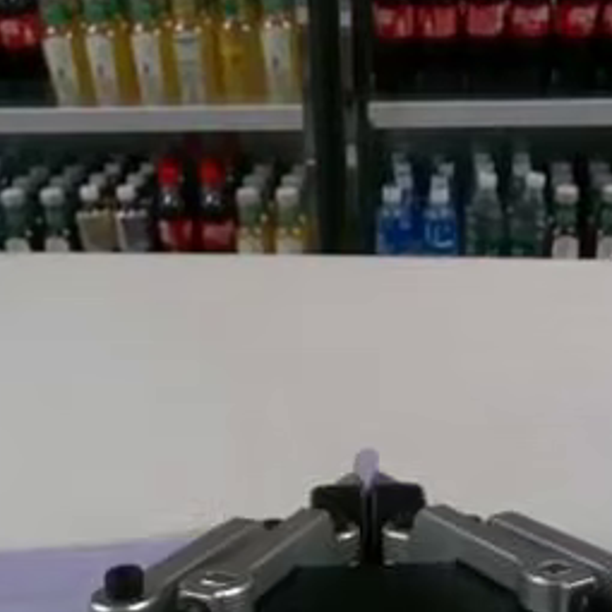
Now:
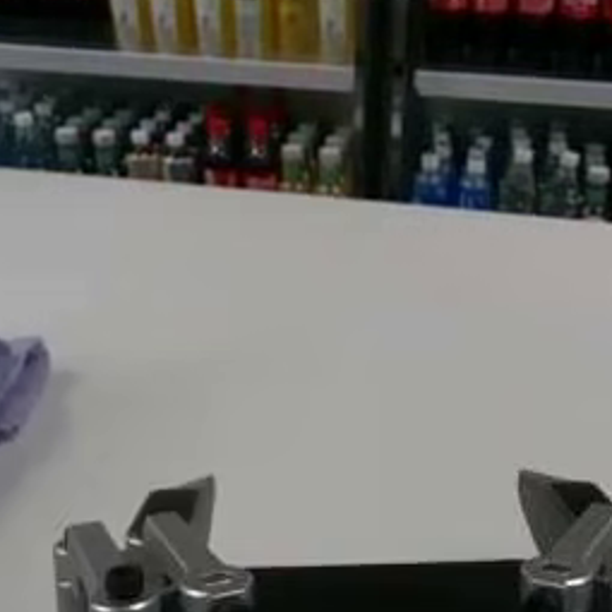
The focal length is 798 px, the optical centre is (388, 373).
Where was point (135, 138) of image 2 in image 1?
[84, 194]
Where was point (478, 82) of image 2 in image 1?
[433, 109]
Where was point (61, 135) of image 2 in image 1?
[6, 197]
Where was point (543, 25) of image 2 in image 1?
[495, 46]
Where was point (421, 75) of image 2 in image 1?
[374, 107]
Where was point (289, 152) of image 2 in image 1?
[244, 196]
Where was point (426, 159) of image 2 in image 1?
[386, 192]
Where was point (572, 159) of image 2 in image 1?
[538, 180]
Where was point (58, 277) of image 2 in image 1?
out of view
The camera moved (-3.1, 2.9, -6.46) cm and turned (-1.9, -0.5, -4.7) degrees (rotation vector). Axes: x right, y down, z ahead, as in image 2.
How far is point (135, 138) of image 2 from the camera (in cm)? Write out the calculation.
Match in image 1: (84, 194)
Lens distortion: small
Without the rotation = (84, 194) rotated by (1.9, 0.5, 4.7) degrees = (106, 142)
Disparity in x = 106 - 135 = -29 px
Pixels from centre = 106 - 388 = -282 px
Depth = (focal length * move right - pixels from centre * move ahead) / disparity = (798 * (-3.1) - (-282) * (-6.46)) / (-29) = (-2473.8 - 1821.72) / (-29) = -4295.52 / (-29) = 148.1 cm
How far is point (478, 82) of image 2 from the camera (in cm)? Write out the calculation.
Match in image 1: (433, 109)
Lens distortion: small
Without the rotation = (433, 109) rotated by (1.9, 0.5, 4.7) degrees = (463, 84)
Disparity in x = 463 - 478 = -15 px
Pixels from centre = 463 - 388 = 75 px
Depth = (focal length * move right - pixels from centre * move ahead) / disparity = (798 * (-3.1) - 75 * (-6.46)) / (-15) = (-2473.8 - (-484.5)) / (-15) = -1989.3 / (-15) = 132.6 cm
